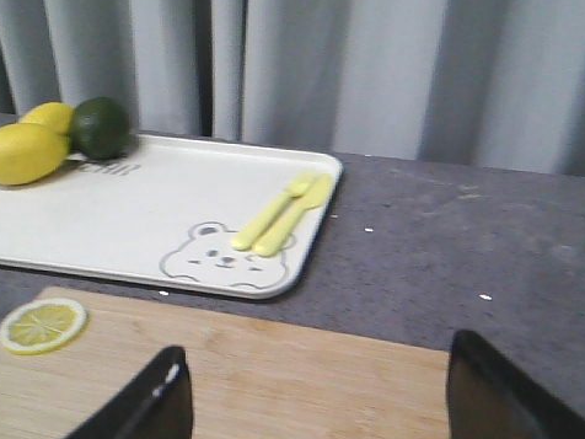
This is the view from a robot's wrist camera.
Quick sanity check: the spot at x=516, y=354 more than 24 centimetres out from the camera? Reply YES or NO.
YES
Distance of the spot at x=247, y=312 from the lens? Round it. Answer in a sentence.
The spot at x=247, y=312 sits about 49 centimetres away.
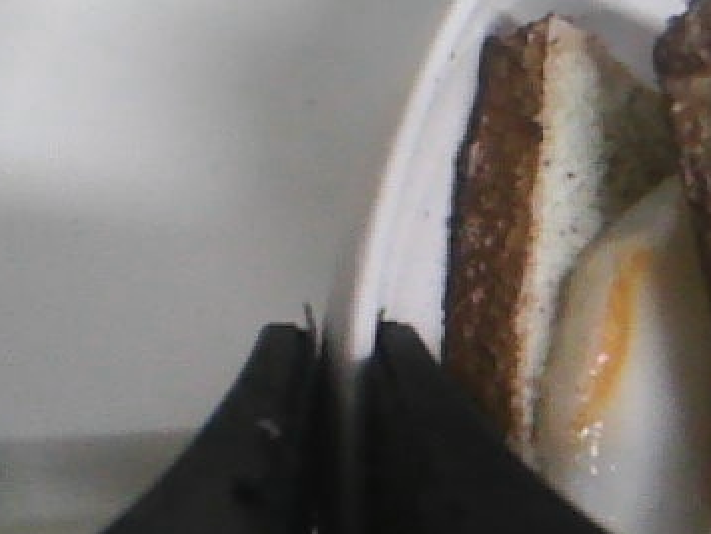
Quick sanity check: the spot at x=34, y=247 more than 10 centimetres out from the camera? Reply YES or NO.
YES
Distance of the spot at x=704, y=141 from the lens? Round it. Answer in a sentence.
The spot at x=704, y=141 sits about 16 centimetres away.
